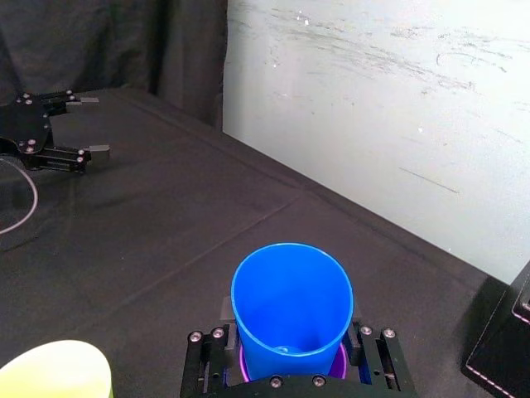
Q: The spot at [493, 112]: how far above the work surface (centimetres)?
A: 10.7 centimeters
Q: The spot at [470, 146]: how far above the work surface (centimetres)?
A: 4.5 centimeters
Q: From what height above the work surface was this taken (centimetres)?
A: 26.8 centimeters
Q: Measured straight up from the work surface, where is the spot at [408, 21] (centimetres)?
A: 21.0 centimeters
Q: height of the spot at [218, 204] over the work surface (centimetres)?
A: 0.0 centimeters
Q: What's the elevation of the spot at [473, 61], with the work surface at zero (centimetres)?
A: 17.3 centimeters
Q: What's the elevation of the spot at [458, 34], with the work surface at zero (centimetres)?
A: 20.6 centimeters
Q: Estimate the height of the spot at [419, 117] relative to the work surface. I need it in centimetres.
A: 6.2 centimeters
